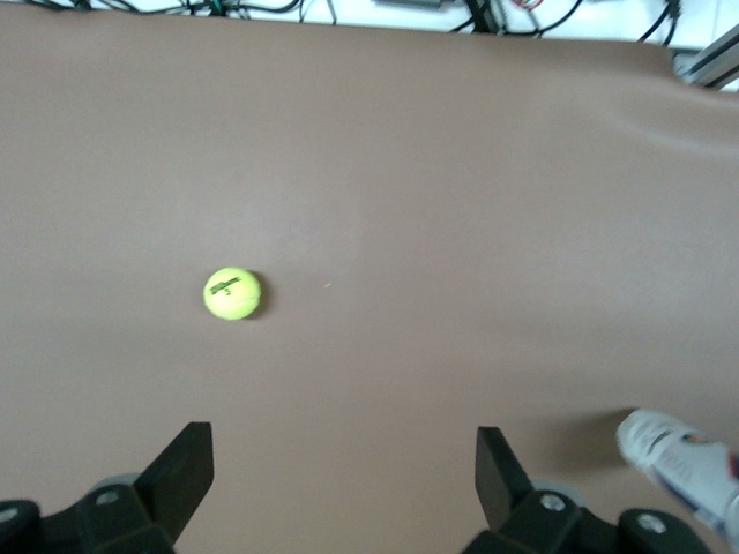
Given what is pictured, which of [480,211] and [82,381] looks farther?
[82,381]

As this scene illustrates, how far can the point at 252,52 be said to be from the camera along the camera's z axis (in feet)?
2.014

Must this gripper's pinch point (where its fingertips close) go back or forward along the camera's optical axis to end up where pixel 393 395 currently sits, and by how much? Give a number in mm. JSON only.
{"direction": "forward", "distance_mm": 439}

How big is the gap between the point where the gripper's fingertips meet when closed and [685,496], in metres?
0.447

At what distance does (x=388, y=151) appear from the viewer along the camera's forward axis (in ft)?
1.967

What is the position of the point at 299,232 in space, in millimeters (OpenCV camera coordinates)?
(-100, -67, 611)

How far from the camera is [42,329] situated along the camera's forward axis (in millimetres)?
643

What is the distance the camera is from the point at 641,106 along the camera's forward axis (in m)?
0.573

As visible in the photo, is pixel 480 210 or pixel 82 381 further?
pixel 82 381

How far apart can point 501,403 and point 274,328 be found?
322 millimetres

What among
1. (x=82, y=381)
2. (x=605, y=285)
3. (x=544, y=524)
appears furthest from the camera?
(x=82, y=381)

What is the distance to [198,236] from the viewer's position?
62.3 cm

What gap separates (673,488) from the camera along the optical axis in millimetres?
454

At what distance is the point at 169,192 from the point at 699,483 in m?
0.708

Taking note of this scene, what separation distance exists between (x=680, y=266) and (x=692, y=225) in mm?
54

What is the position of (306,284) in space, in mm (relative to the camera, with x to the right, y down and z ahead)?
(-91, 3, 611)

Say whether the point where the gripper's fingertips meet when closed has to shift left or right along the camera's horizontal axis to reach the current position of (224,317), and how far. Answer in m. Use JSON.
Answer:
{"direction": "left", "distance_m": 0.182}

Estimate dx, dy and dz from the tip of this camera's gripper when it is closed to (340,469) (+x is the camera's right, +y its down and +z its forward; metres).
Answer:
(-0.035, 0.194, 0.447)

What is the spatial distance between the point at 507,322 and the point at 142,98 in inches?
23.37

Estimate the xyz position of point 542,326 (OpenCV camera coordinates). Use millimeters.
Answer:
(222, 58, 587)

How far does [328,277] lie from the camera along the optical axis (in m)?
0.609

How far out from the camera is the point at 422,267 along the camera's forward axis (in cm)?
59.8

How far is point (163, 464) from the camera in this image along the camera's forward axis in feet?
0.402

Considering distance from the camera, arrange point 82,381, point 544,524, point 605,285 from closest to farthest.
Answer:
point 544,524 < point 605,285 < point 82,381

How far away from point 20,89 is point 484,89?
658mm

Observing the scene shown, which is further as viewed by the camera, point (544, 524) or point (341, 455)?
point (341, 455)

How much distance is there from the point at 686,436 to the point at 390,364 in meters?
0.346
